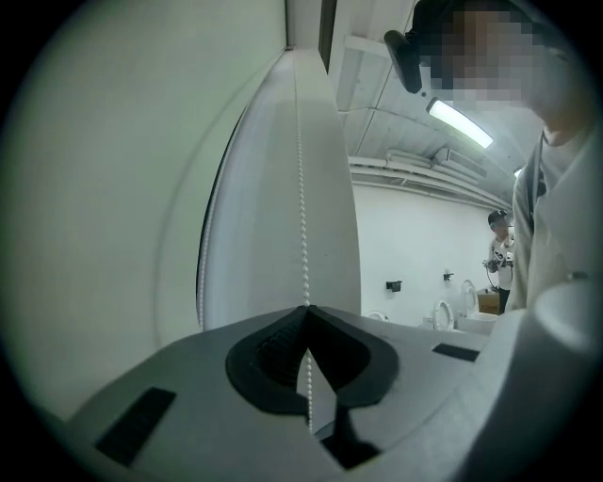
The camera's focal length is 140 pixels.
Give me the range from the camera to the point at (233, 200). 20.6 cm
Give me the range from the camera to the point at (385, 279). 163.4 cm
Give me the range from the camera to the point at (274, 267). 18.8 cm
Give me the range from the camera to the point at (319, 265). 18.2 cm
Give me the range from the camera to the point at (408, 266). 167.0 cm
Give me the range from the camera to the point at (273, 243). 19.2 cm
